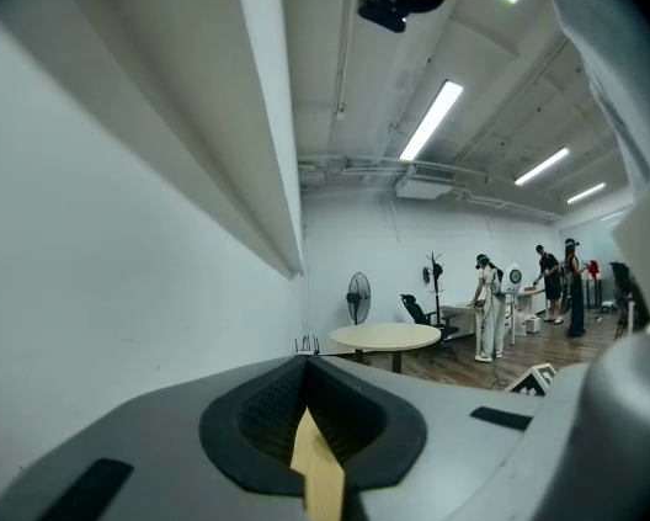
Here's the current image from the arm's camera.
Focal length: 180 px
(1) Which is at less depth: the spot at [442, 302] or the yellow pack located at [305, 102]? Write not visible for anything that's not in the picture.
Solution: not visible
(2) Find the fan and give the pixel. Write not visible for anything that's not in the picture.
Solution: [358, 291]
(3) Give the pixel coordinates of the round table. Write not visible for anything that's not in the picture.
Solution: [384, 338]
